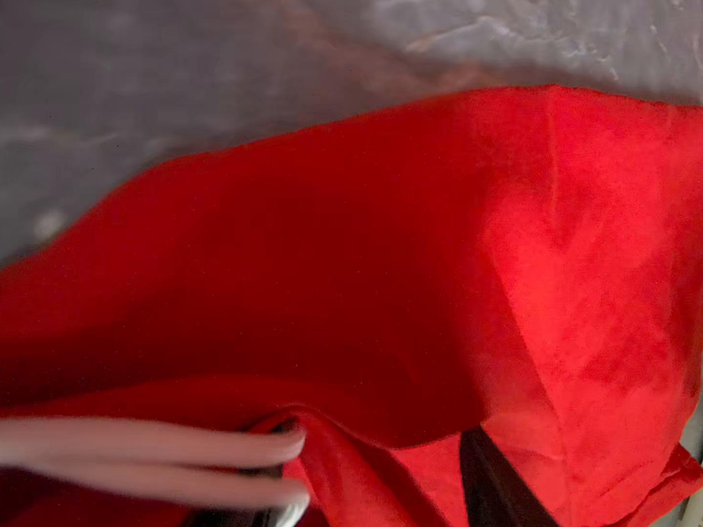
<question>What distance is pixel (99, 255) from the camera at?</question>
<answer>About 7.5 centimeters.</answer>
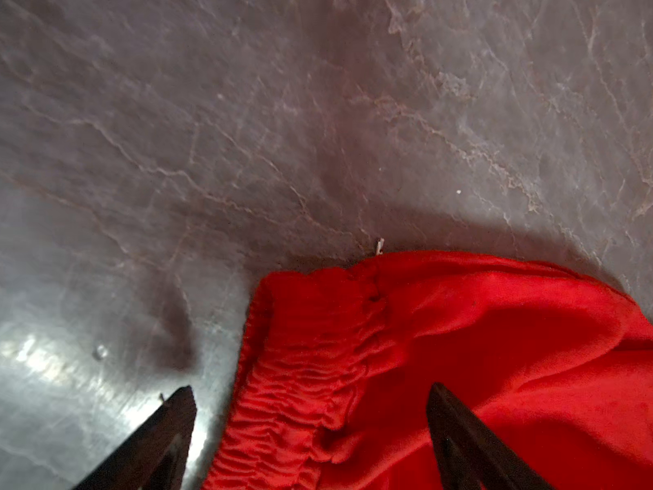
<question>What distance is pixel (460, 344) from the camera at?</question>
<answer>About 15.0 centimeters.</answer>
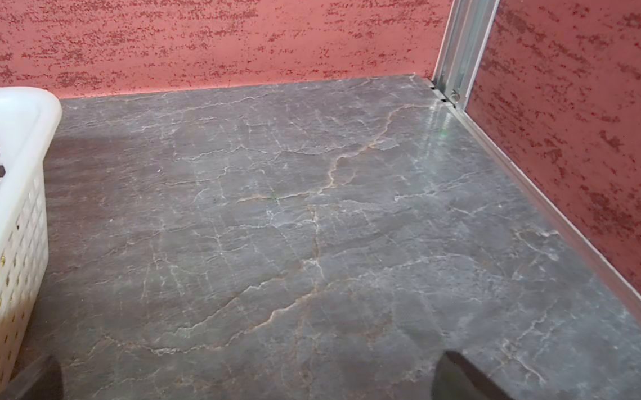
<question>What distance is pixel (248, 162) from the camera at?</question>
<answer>About 33.5 centimeters.</answer>
